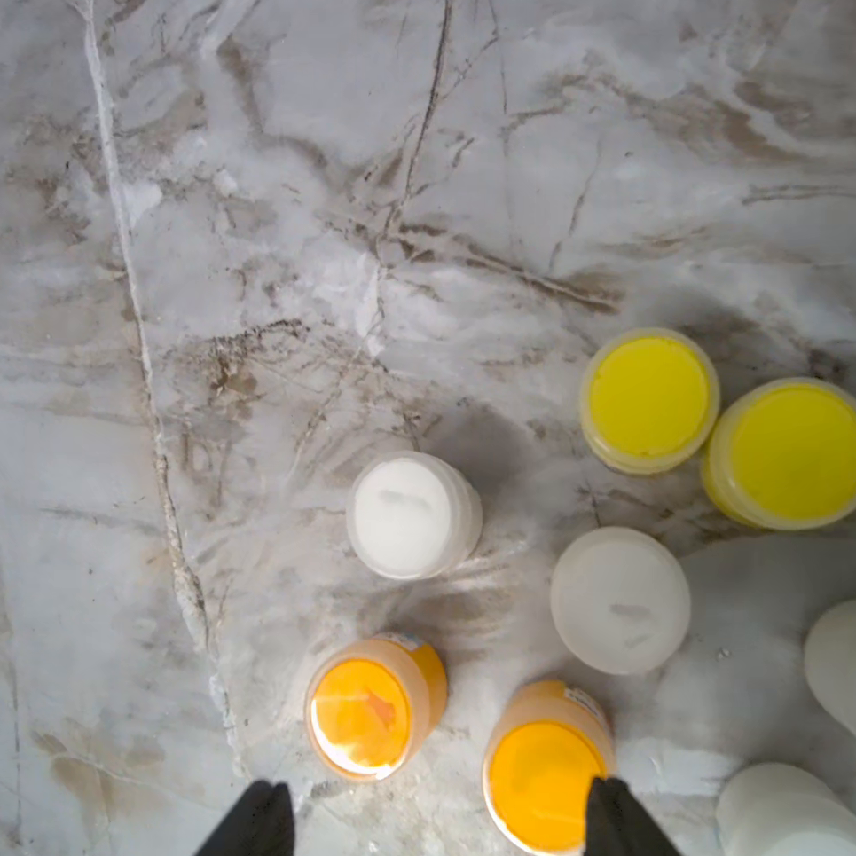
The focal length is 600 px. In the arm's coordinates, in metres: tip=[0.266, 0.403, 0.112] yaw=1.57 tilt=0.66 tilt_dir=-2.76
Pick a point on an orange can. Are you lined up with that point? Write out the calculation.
Orange can: at (542, 772)
Where the gripper would land if lowered straight down: (509, 713)
Error right in the image ≈ 0.008 m
Error up in the image ≈ -0.012 m
Image right, in the arm's axes = (cos(yaw), sin(yaw)) = (cos(1.57), sin(1.57)) = (0.001, 1.000)
Image up, in the arm's axes = (-sin(yaw), cos(yaw)) = (-1.000, 0.001)
Move = error right · image right + error up · image up = 0.008 · (0.001, 1.000) + (-0.012) · (-1.000, 0.001) = (0.012, 0.008) m
Goal = tip + move = (0.266, 0.403) + (0.012, 0.008) = (0.278, 0.411) m
Distance to move = √(0.012² + 0.008²) = 0.014 m
Lined up (within 0.02 m)? 0.014 < 0.02, so yes
